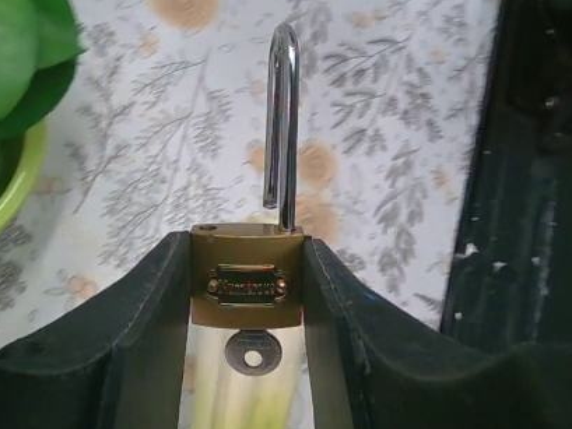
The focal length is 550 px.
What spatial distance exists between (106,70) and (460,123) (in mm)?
257

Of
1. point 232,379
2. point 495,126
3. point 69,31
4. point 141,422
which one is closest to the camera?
point 141,422

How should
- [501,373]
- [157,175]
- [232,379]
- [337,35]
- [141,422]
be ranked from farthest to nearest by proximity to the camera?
[337,35]
[157,175]
[232,379]
[141,422]
[501,373]

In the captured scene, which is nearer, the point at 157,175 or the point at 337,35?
the point at 157,175

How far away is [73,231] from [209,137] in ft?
0.33

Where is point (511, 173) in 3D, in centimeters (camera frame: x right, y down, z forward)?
(17.1, -3.1, 42.5)

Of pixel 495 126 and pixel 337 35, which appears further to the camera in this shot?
pixel 495 126

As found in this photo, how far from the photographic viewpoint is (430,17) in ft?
1.39

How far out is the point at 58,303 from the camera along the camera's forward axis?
0.975 feet

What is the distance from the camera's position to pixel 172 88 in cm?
34.1

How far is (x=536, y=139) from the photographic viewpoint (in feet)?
1.44

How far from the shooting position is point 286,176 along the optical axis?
5.93 inches

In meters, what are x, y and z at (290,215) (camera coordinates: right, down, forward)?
(0.001, 0.000, 0.149)

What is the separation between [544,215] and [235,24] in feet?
0.89

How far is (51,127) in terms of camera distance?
311 millimetres

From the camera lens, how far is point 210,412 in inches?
11.44

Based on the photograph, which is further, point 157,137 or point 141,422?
point 157,137

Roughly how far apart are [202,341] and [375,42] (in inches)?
9.70

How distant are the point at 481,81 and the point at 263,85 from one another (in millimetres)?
181

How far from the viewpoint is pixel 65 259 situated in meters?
0.30

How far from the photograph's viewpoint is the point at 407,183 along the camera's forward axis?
0.39 m

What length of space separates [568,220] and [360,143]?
0.18 m

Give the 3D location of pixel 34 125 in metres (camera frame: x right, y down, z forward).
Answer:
(-0.110, -0.039, 0.231)
